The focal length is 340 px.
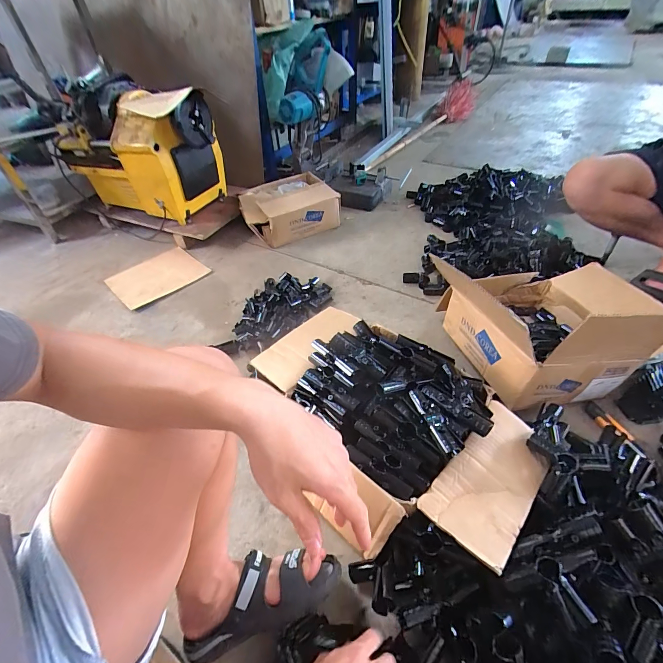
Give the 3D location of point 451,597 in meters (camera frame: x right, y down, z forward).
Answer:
(0.181, 0.401, 0.515)

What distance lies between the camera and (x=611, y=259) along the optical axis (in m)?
1.25

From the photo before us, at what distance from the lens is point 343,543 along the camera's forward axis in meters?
0.61

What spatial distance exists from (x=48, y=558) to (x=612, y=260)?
166.6 centimetres

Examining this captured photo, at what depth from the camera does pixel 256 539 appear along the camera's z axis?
2.068 feet

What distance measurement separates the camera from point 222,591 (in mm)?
498

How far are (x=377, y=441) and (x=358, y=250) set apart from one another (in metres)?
0.84

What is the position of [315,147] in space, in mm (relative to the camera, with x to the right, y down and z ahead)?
(-82, -952, 1766)

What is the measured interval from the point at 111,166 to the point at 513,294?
1.52 m

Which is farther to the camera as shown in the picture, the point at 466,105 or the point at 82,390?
the point at 466,105

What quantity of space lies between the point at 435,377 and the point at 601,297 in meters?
0.58

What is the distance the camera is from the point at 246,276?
1199 millimetres

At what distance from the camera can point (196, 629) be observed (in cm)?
49.8

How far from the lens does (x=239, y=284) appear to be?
1.16 metres

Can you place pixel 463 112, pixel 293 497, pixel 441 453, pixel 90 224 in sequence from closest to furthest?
pixel 293 497
pixel 441 453
pixel 90 224
pixel 463 112

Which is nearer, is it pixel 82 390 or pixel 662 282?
pixel 82 390

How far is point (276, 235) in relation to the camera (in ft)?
4.42

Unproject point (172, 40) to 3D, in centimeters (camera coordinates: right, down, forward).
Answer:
(-70.3, -128.5, 150.8)

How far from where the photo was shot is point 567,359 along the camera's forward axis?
649 millimetres

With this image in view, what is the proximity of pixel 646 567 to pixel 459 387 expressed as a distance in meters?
0.36

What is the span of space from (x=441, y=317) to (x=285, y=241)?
71.6 cm

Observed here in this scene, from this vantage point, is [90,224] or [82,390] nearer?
[82,390]

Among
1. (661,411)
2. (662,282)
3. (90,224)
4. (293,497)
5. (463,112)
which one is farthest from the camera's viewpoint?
(463,112)
